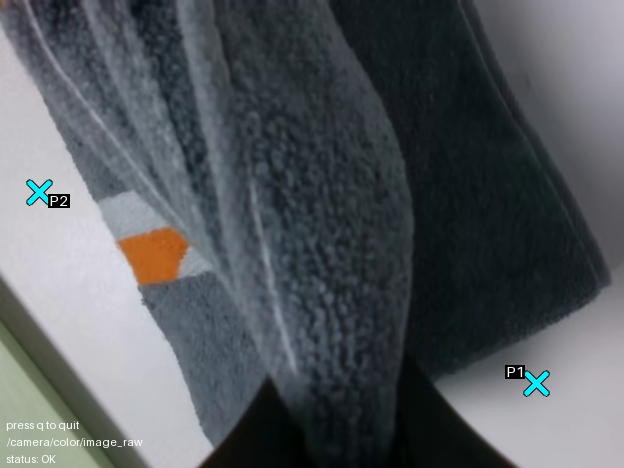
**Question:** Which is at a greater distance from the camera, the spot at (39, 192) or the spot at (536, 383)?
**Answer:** the spot at (39, 192)

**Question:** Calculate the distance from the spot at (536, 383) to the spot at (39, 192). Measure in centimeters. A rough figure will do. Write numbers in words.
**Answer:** twenty-two centimetres

